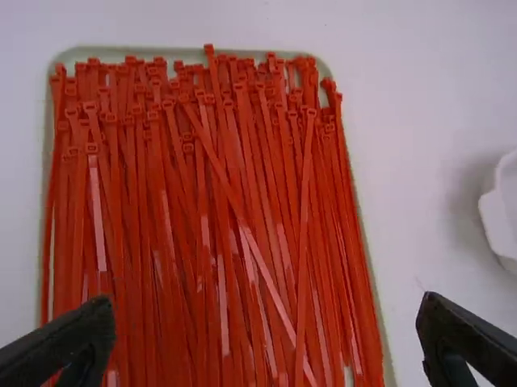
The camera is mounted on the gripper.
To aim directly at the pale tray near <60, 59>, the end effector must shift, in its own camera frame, up.
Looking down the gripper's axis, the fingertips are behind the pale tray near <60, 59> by 9 inches.
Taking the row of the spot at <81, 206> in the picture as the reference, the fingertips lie below it.
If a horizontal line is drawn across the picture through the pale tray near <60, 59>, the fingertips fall below it.
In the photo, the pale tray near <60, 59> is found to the left of the gripper.
